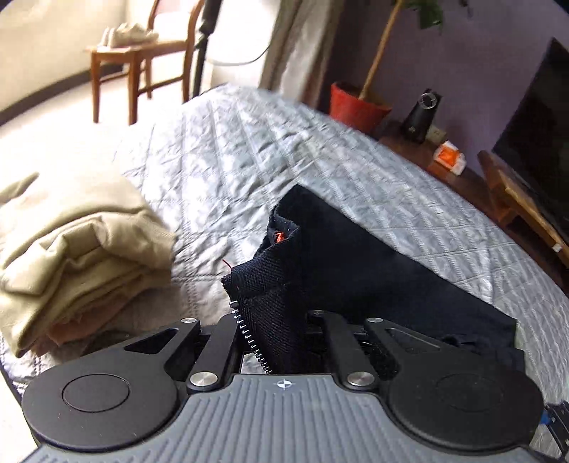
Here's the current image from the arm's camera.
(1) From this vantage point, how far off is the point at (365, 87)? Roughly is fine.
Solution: 0.88 m
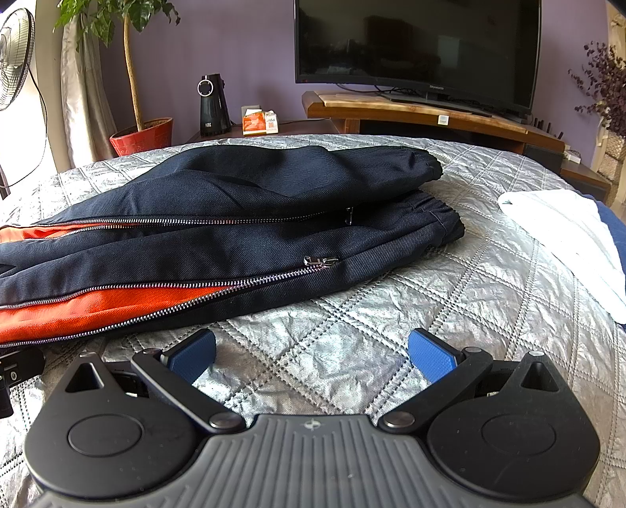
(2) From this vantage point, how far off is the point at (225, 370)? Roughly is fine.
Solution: 0.13 m
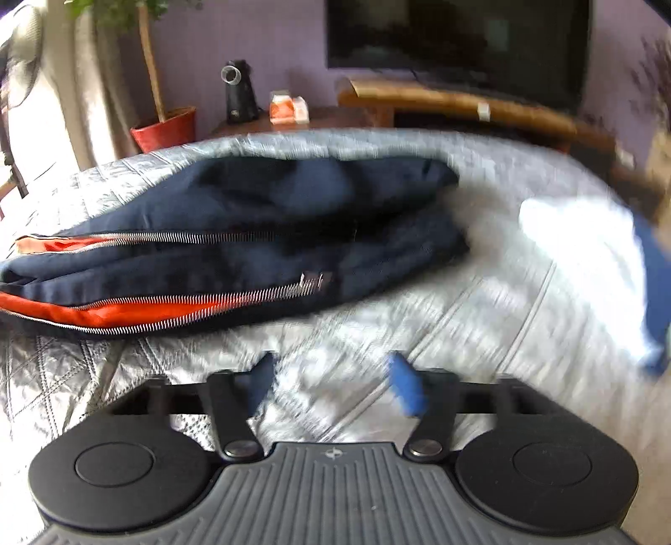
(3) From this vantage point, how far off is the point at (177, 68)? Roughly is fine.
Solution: 0.99 m
